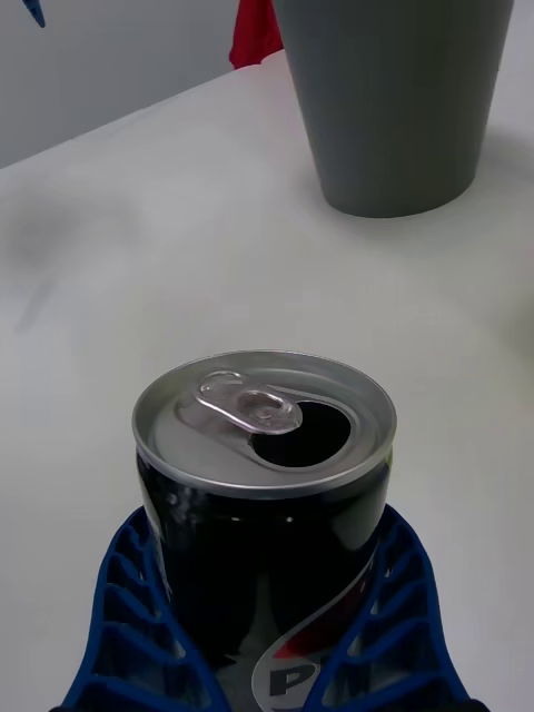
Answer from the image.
Operator: distance camera point (336,114)
Robot: 14.0 inches
Operator: Find the distance between point (94,65) and the camera.
Robot: 31.8 inches
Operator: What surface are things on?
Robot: A plain white tabletop
Operator: Please verify whether the lens is less than 6.8 inches from point (114,409).
Robot: nope
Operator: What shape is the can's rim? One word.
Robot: Round
Operator: Would the gray bin located at (394,100) be farther from the viewpoint than point (359,199)?
Robot: nope
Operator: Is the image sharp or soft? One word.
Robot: Soft
